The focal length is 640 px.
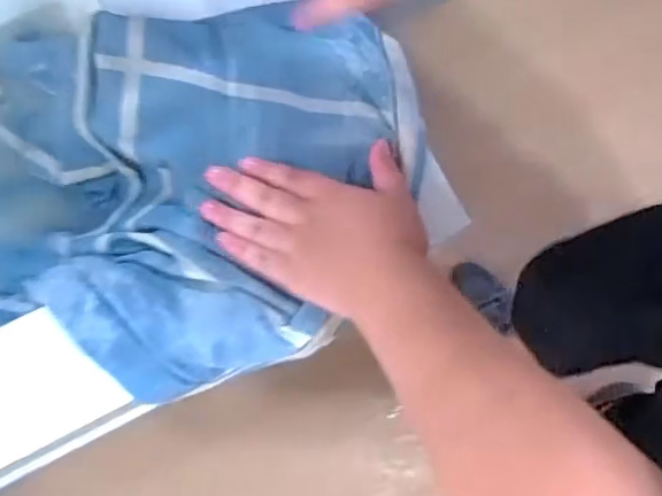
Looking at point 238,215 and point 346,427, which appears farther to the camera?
point 346,427

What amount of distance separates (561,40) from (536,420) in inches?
42.45

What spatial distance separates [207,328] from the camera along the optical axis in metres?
0.461

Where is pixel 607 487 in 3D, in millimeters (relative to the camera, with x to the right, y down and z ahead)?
(105, 90, 256)

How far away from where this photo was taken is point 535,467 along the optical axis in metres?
0.279

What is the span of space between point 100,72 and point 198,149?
96 millimetres

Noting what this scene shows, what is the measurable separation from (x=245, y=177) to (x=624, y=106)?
100.4 cm

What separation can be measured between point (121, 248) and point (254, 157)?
12.7 centimetres

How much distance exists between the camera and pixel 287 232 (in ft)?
1.498

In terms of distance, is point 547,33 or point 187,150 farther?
point 547,33

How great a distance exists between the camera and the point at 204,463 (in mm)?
1252

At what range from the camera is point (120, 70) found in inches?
18.85

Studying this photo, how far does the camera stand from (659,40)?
3.834ft

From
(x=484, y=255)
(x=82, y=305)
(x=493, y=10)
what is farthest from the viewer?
(x=484, y=255)

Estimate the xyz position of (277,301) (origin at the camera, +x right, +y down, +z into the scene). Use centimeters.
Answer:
(-3.9, 3.8, 47.2)

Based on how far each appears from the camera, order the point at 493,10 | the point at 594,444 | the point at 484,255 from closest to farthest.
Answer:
the point at 594,444 → the point at 493,10 → the point at 484,255

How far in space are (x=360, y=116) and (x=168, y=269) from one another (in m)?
0.188

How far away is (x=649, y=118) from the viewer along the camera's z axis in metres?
1.227

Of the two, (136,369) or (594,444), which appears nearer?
(594,444)

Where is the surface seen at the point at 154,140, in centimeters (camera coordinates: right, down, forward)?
(-13.4, -8.2, 47.7)

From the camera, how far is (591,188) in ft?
4.212

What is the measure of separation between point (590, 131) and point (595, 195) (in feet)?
0.420

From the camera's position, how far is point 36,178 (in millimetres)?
577
